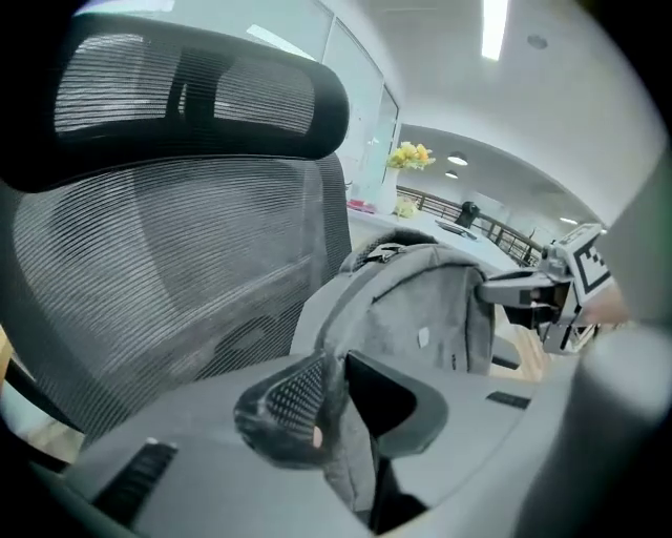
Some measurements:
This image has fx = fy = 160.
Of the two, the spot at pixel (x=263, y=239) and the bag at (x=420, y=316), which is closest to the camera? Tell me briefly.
Should be the bag at (x=420, y=316).
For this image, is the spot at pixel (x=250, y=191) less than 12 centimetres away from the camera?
no
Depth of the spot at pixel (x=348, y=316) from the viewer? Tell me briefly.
I'd estimate 10.9 centimetres.
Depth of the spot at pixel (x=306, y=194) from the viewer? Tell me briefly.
Approximately 24.6 centimetres.
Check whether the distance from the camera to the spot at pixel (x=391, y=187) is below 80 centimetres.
yes
